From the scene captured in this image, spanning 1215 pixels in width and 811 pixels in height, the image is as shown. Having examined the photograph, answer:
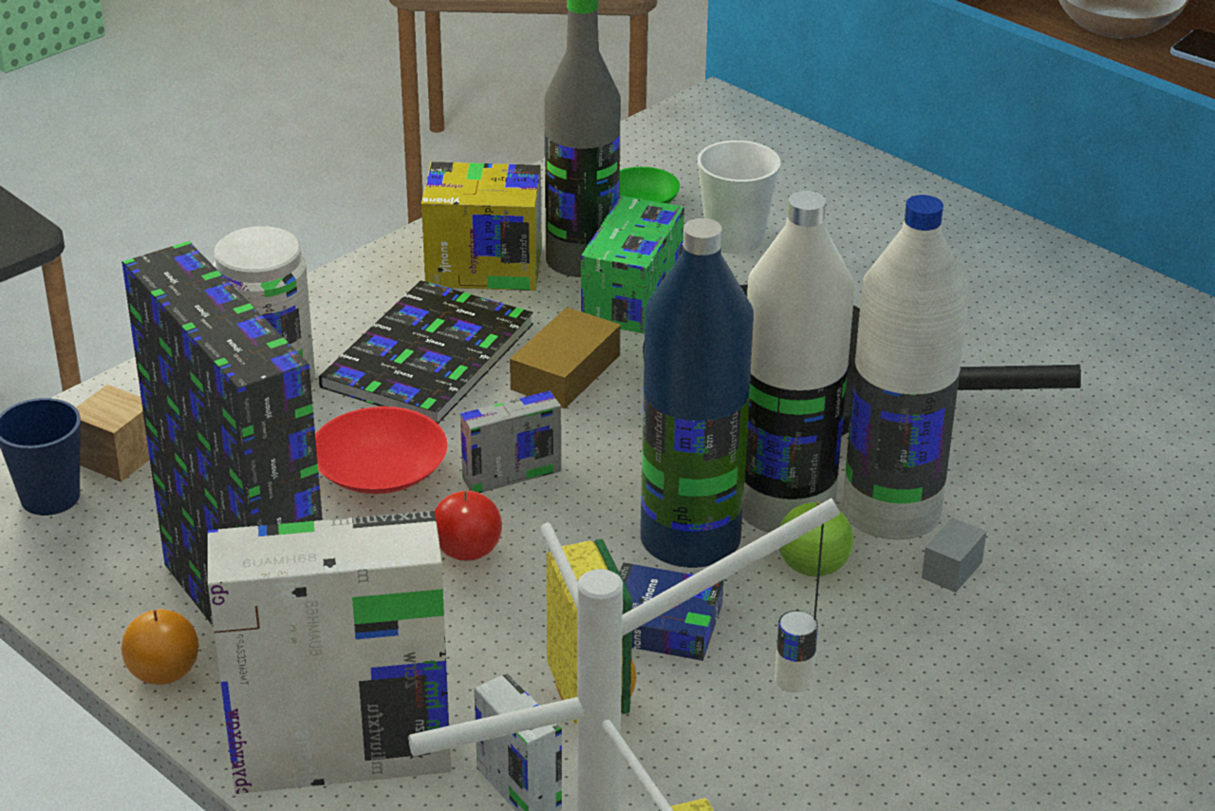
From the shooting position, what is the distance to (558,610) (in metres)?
1.461

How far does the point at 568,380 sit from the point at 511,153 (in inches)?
81.45

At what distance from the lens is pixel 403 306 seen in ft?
7.128

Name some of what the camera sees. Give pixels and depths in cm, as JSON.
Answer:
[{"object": "block", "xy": [113, 433], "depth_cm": 192.9}, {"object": "box", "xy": [216, 410], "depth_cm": 161.0}]

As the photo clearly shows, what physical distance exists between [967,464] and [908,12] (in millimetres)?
598

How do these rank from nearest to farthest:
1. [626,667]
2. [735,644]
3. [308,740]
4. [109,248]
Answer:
1. [626,667]
2. [308,740]
3. [735,644]
4. [109,248]

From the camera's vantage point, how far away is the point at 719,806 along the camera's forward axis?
164.5 cm

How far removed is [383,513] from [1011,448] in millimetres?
577

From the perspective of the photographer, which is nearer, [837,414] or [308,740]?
[308,740]

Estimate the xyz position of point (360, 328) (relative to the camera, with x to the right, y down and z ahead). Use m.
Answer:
(-0.244, -0.076, 2.166)

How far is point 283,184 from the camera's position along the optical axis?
3.959 metres

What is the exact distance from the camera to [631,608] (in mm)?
1429

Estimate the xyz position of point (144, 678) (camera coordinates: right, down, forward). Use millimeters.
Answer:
(-364, 215, 1725)

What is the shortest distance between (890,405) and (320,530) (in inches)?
20.26

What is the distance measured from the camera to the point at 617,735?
4.542 feet

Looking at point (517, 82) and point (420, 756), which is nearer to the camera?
point (420, 756)

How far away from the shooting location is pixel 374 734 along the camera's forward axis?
5.367 feet

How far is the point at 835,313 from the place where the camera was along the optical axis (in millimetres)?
1783
